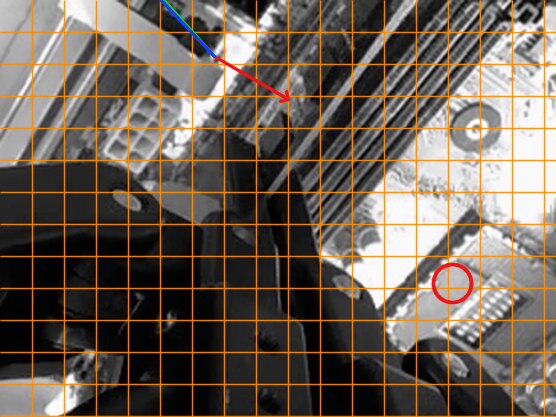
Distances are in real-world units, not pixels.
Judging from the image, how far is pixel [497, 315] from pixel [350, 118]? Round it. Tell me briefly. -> Best guess: 3 inches.
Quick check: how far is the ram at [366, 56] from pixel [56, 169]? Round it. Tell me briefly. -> Approximately 3 inches.
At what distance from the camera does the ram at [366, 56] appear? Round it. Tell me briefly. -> Looks like 6 inches.
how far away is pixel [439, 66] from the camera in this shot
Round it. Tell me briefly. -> Around 7 inches.
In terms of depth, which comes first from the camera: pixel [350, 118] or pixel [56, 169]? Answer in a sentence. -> Pixel [56, 169] is nearer.
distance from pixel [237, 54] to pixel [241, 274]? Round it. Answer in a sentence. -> I get 3 inches.
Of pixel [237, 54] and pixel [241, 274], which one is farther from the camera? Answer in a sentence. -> That's pixel [237, 54].
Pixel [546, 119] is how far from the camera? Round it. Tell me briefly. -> Maybe 8 inches.
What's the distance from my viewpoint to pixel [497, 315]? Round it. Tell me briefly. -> Approximately 9 inches.
